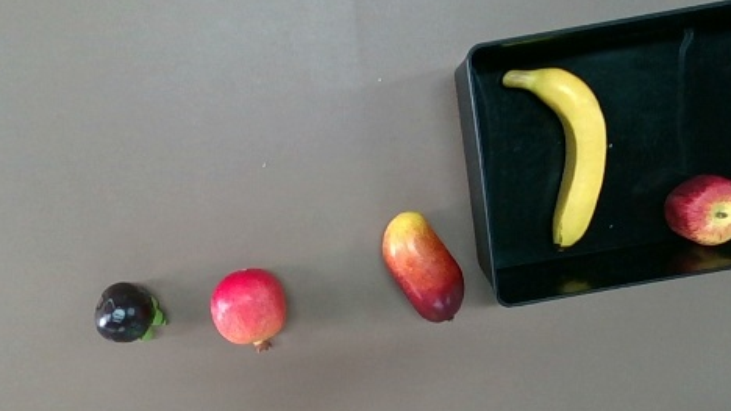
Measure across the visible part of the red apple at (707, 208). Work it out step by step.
Physical span ≈ 7.0 cm
Edge pixels: (707, 175), (707, 244)
Span in pixels = 244 - 175 = 69 px
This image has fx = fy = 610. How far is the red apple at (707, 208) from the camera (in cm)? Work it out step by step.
Distance from the camera = focal length * physical span / span in pixels = 610 * 7.0 / 69 = 61.9 cm
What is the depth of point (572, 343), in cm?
68.4
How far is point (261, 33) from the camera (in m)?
0.610
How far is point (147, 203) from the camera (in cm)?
64.5
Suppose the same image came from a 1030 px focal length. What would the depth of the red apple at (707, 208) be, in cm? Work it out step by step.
Distance from the camera = focal length * physical span / span in pixels = 1030 * 7.0 / 69 = 104.5 cm
